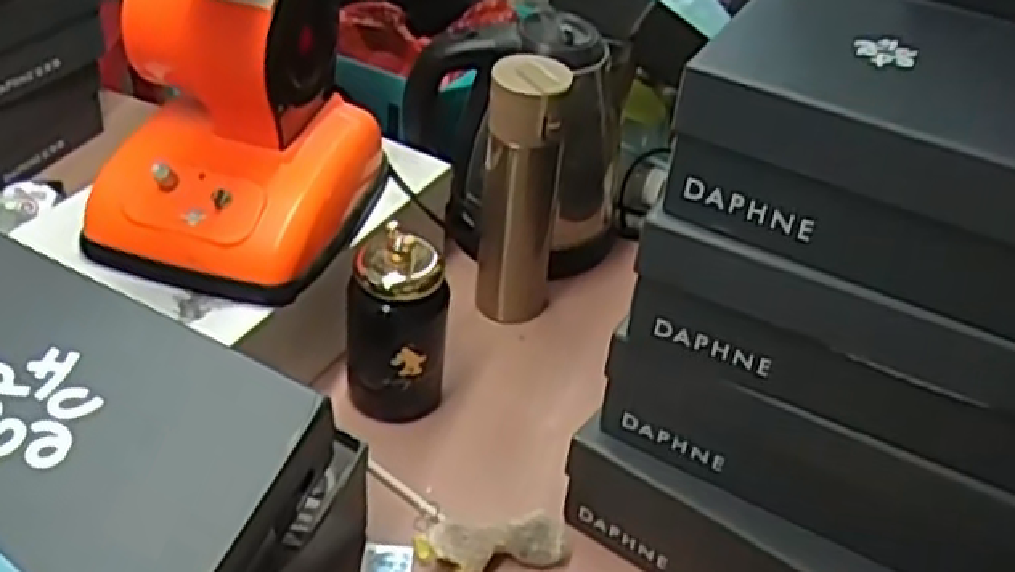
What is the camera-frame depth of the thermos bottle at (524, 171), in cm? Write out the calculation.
Opposite edges: (534, 54), (504, 322)
Actual size across the view ≈ 23.3 cm
Size in pixels = sqrt((534 - 504)^2 + (322 - 54)^2) = 270 px
Focal length ≈ 1020 px
Distance from the camera = focal length * actual size / size in pixels = 1020 * 23.3 / 270 = 88.0 cm
